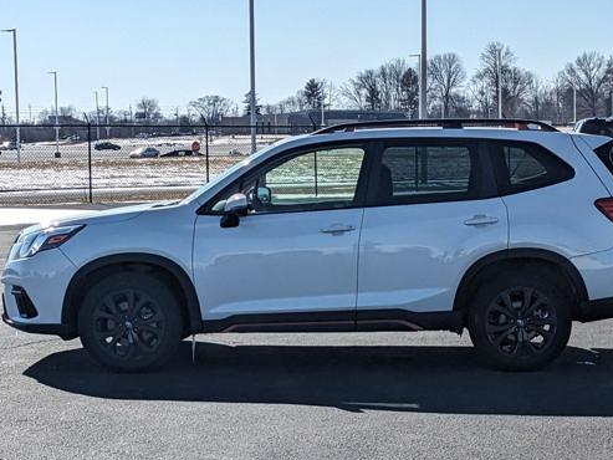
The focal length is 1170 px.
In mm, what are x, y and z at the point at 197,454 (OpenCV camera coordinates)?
(-594, 1219, 6362)

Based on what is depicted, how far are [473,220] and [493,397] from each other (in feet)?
4.44

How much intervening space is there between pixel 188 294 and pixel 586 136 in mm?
3171

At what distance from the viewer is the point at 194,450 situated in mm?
6440

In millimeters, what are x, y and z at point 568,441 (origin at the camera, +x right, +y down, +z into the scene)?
(1464, 1183, 6486)

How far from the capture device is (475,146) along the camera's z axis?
28.2ft

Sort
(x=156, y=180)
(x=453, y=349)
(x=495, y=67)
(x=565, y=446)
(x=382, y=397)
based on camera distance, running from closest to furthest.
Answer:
(x=565, y=446), (x=382, y=397), (x=453, y=349), (x=156, y=180), (x=495, y=67)

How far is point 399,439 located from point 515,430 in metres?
0.71

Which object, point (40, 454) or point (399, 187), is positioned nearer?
point (40, 454)

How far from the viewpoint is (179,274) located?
8.45 m

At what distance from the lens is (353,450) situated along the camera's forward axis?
639cm

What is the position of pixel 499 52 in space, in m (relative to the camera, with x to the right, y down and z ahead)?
(9.00, -8.28, 54.61)

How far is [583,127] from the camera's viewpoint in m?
26.7

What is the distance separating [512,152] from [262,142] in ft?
153

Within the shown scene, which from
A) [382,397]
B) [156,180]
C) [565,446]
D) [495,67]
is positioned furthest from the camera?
[495,67]

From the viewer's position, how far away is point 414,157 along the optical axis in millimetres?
8537

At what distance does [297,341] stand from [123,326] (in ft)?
5.82

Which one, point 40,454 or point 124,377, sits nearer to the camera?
point 40,454

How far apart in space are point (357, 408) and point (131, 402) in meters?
1.50

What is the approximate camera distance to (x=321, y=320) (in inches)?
330

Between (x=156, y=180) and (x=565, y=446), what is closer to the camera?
(x=565, y=446)

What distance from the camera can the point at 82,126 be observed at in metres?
29.5

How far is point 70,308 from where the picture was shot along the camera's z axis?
866 cm
